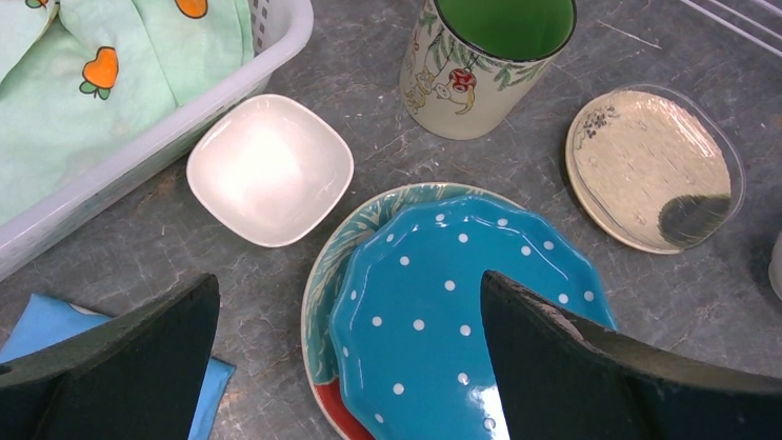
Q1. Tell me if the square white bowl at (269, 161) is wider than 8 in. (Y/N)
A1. N

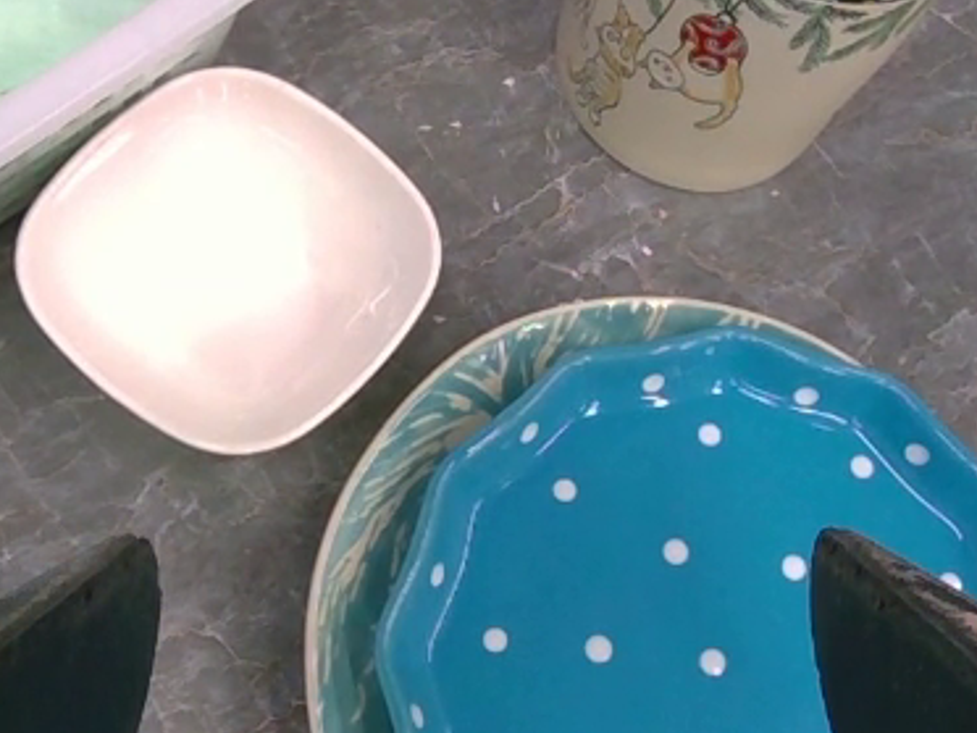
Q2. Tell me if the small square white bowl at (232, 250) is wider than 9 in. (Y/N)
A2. N

